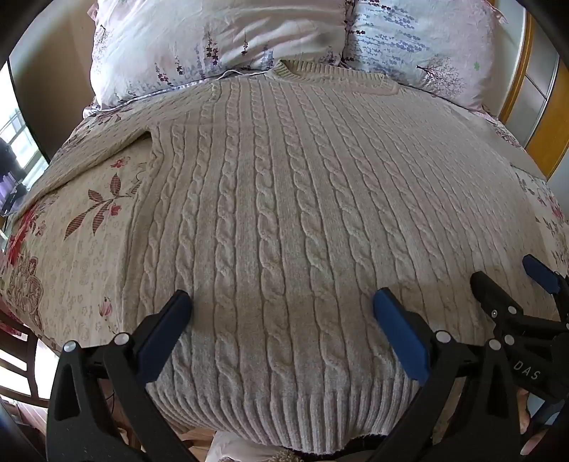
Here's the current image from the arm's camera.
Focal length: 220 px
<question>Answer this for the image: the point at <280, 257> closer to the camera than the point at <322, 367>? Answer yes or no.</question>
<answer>no</answer>
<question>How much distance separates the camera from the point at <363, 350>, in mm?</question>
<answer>92</answer>
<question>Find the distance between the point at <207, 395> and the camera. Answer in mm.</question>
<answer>80</answer>
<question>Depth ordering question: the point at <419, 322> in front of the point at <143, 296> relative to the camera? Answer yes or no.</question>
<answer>yes</answer>
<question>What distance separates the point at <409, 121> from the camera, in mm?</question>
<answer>219</answer>
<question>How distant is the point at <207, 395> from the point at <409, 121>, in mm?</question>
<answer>328</answer>
